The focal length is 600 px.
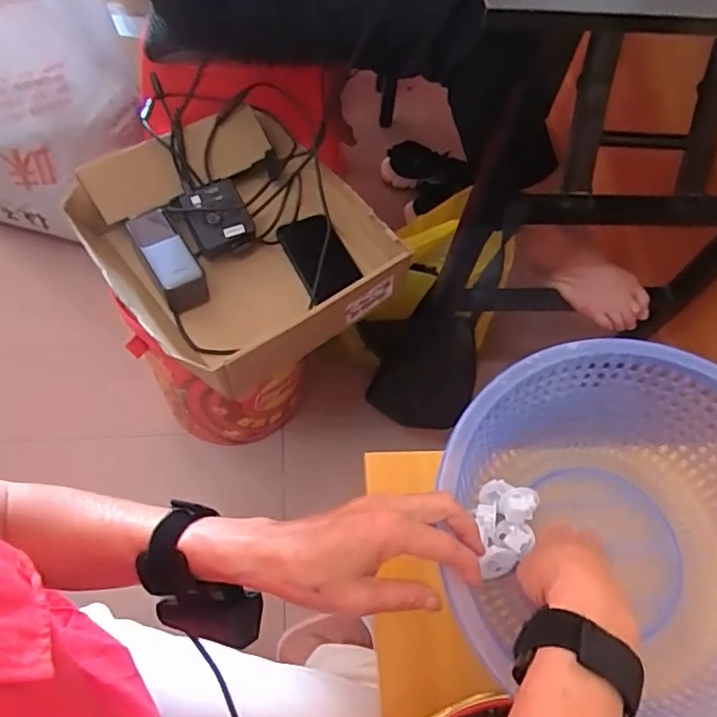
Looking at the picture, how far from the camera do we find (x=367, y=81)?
1.500m

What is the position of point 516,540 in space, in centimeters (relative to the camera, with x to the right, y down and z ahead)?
(12.6, 14.5, 47.7)

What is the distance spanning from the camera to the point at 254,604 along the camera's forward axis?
0.390 metres

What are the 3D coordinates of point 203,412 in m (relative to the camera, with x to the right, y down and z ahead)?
(-0.233, 0.081, 0.895)

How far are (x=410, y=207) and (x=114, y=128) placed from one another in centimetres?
61.9

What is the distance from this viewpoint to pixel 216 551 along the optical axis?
35.1cm

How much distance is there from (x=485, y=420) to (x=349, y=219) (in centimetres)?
44.5

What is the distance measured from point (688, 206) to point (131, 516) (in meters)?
0.680

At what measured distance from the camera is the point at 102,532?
37.8cm

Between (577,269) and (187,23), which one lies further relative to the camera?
(577,269)

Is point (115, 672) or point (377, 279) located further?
point (377, 279)

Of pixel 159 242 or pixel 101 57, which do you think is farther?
pixel 101 57

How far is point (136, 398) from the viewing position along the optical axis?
1.285 meters

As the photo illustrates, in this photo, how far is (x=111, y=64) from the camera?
101.9 centimetres

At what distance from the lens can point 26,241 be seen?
120.2 centimetres

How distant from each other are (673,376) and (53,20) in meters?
0.992

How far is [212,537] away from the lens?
1.186ft

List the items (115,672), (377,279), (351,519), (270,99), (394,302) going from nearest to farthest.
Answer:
(351,519), (115,672), (377,279), (270,99), (394,302)

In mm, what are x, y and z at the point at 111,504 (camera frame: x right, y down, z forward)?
(-163, 97, 394)

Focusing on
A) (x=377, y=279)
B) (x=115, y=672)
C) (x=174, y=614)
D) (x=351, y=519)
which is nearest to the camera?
(x=351, y=519)

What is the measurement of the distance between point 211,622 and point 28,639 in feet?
0.414

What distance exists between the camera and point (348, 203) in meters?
0.805

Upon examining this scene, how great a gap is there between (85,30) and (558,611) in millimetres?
1093
